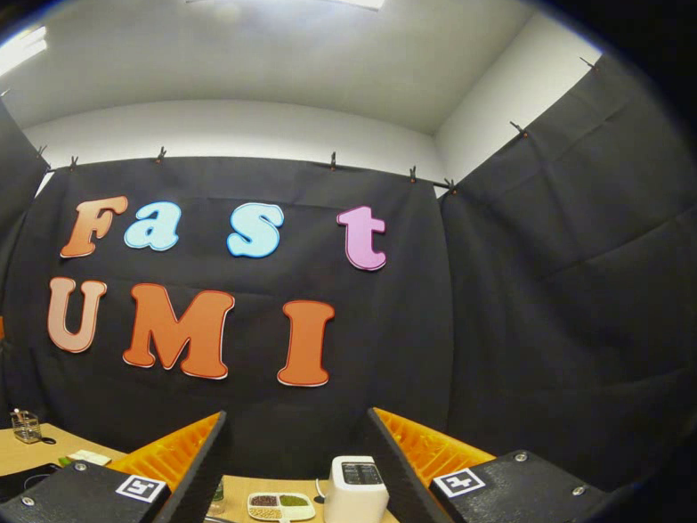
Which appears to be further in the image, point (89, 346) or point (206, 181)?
point (206, 181)

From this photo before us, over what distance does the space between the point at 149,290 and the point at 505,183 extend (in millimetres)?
1360

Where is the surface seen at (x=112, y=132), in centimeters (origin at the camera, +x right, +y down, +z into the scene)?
(-193.5, -139.7, 160.0)

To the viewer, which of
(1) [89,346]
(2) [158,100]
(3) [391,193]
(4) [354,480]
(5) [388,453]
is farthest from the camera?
(2) [158,100]

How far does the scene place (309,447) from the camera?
0.705 metres

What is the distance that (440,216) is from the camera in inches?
51.23

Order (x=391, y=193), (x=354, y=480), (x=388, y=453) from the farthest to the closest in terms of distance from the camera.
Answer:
(x=391, y=193), (x=354, y=480), (x=388, y=453)

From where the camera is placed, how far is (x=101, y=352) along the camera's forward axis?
606 mm

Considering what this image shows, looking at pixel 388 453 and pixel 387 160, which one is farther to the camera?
pixel 387 160

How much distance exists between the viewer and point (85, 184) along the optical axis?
2.795ft

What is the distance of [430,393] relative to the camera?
0.911 m

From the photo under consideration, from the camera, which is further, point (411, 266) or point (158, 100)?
point (158, 100)

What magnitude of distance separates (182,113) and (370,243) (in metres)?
2.183

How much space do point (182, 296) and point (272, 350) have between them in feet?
1.159

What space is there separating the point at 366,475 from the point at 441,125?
308.6 centimetres

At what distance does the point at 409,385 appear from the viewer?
0.900m

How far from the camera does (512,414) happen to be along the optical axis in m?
0.673

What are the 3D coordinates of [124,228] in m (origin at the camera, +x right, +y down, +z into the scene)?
(-0.824, -0.168, 0.822)

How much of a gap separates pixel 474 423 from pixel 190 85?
323.2cm

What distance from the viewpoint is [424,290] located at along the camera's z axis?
1091 mm

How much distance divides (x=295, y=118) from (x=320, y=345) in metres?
2.218

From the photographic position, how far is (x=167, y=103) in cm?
188.4

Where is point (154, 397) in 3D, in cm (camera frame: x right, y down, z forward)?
(-56.6, 46.1, 61.4)
